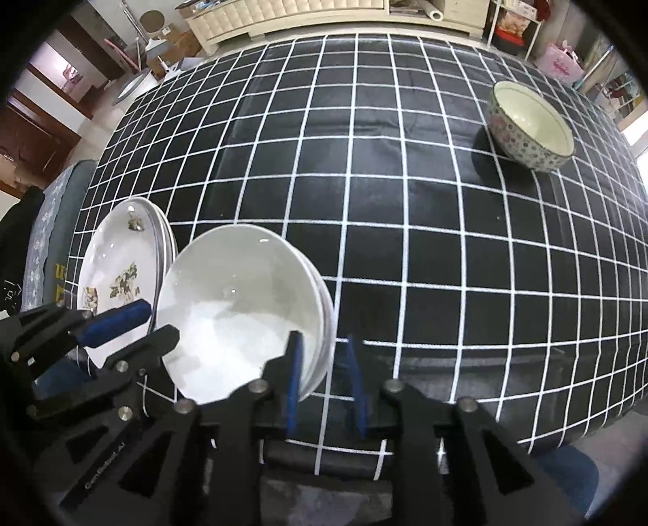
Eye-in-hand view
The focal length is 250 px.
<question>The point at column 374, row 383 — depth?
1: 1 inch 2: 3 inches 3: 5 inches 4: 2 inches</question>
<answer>2: 3 inches</answer>
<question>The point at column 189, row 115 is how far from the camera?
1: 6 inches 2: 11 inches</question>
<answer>2: 11 inches</answer>
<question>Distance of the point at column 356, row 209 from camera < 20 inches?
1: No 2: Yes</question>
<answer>2: Yes</answer>
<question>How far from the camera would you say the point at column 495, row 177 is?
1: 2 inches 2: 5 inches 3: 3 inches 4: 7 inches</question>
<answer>4: 7 inches</answer>
